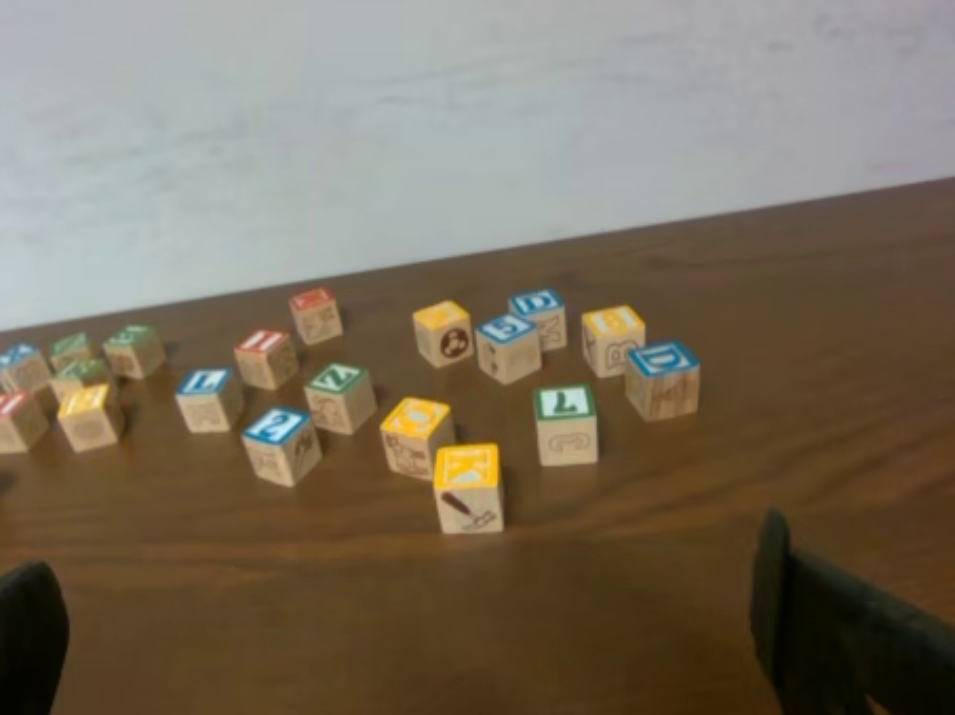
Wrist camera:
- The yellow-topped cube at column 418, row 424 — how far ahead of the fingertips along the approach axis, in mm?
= 247
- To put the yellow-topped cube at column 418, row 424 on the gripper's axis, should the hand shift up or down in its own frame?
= down
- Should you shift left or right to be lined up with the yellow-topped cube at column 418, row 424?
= right
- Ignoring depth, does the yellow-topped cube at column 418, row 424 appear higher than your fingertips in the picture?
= yes
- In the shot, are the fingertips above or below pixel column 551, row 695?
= above
